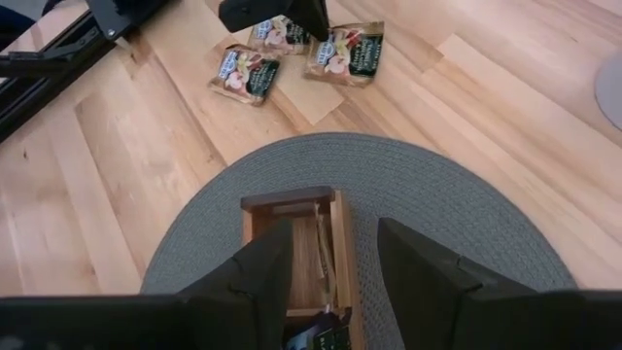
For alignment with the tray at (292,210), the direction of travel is left.
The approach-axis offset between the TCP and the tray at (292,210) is 12.3cm.
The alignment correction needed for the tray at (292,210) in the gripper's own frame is 2.3cm to the left and 5.3cm down.
